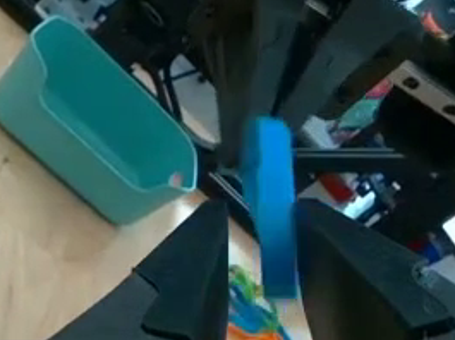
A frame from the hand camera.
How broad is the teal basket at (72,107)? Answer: 13.9 centimetres
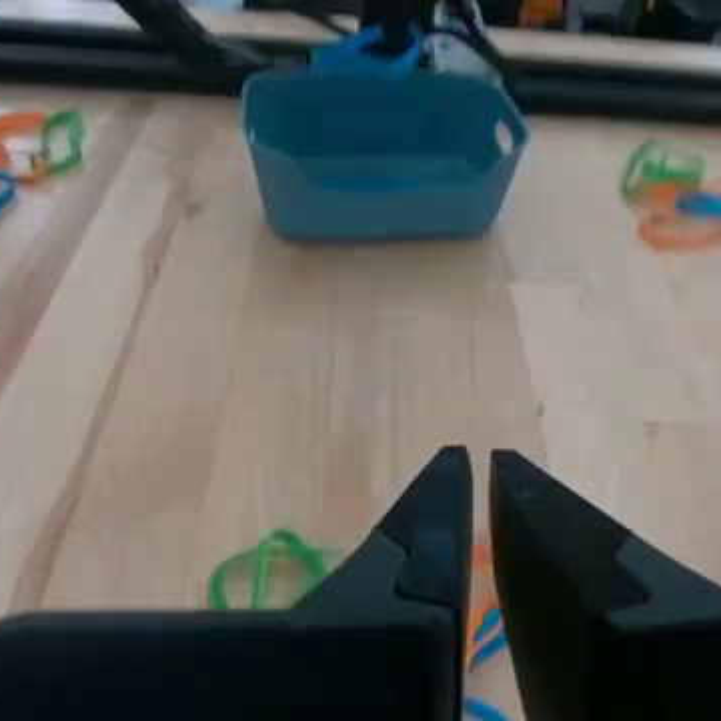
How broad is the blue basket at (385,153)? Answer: 14.0 centimetres
